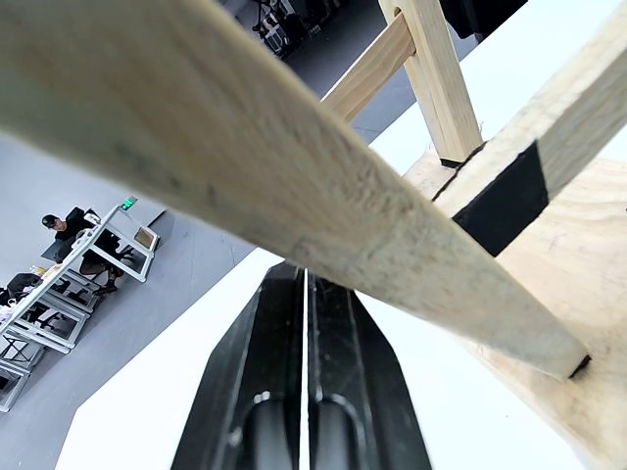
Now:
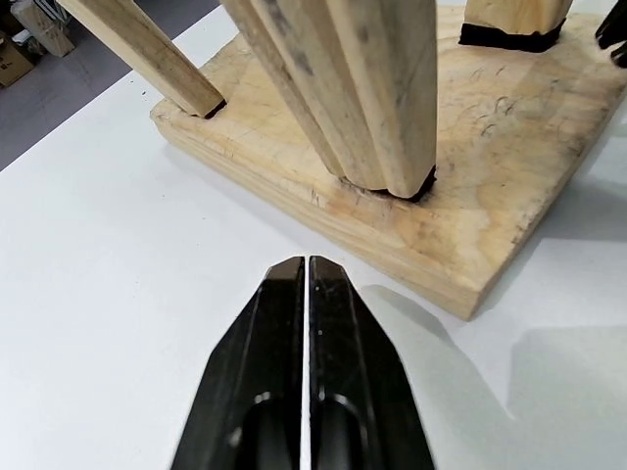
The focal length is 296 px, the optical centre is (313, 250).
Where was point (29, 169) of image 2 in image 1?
[236, 281]
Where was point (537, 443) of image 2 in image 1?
out of view
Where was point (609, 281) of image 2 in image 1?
out of view
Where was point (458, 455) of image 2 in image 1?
out of view
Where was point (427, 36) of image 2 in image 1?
moved
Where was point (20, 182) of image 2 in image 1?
[230, 291]
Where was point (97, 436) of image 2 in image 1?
out of view
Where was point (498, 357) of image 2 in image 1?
out of view
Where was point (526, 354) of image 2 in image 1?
out of view
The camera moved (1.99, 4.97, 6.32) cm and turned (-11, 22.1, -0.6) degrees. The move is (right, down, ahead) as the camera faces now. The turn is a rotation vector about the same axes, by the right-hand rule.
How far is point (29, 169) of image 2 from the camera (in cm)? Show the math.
In image 1: (236, 281)
Lens distortion: small
Without the rotation = (236, 281) rotated by (11, -22.1, 0.6) degrees = (92, 222)
Parallax in x = 92 - 29 = 63 px
Pixels from centre = 92 - 313 = -221 px
Depth = (focal length * move right - pixels from centre * move ahead) / parallax = (296 * 1.99 - (-221) * 6.32) / 63 = (589.04 - (-1396.72)) / 63 = 1985.76 / 63 = 31.5 cm
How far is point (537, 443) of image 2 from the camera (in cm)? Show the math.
In image 1: out of view, so can't triangulate
Depth ≈ 8.6 cm
